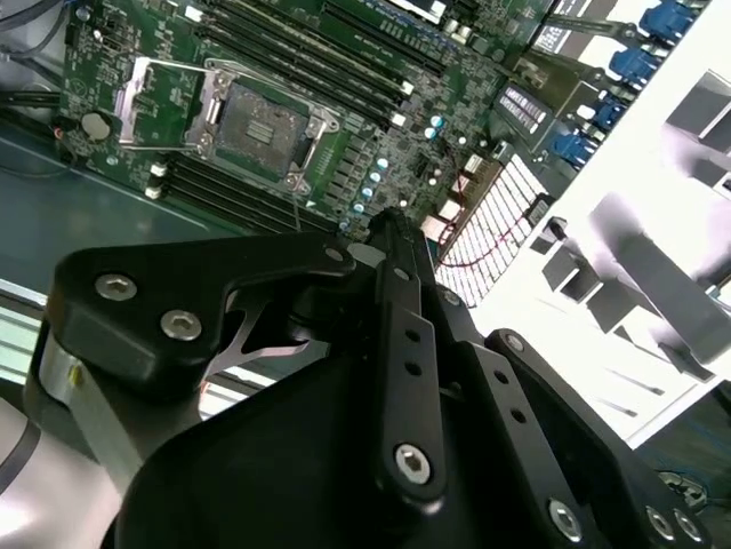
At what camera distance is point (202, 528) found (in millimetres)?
52

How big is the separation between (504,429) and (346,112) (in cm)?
29.0

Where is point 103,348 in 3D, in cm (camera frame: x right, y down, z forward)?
(-4.1, 1.2, 7.0)

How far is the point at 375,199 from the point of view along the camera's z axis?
36.4cm

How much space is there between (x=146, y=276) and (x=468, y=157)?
0.967 ft

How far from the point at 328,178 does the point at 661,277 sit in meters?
0.27

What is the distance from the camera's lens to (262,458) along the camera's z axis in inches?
2.52

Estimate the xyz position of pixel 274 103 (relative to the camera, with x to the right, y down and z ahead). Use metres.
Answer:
(-0.064, -0.121, 0.325)

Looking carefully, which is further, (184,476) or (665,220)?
(665,220)

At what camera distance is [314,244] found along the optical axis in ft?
0.38

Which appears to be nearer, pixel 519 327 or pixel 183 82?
pixel 183 82

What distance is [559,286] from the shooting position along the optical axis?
37.1 centimetres

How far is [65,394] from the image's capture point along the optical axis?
0.258 feet

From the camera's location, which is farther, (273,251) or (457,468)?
(273,251)

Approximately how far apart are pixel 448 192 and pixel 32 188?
0.30 metres

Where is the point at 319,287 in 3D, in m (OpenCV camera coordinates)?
(-0.011, 0.004, 0.109)

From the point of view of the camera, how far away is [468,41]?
302 millimetres

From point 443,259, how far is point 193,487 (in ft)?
1.00

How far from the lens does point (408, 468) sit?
0.06 meters

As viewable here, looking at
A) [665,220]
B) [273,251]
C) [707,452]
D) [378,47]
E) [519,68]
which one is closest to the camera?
[273,251]

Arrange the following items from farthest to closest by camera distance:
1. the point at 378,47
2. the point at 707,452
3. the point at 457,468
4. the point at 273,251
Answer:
the point at 707,452 → the point at 378,47 → the point at 273,251 → the point at 457,468

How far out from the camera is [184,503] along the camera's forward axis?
5.4 centimetres

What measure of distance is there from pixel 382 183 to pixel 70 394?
0.986 ft
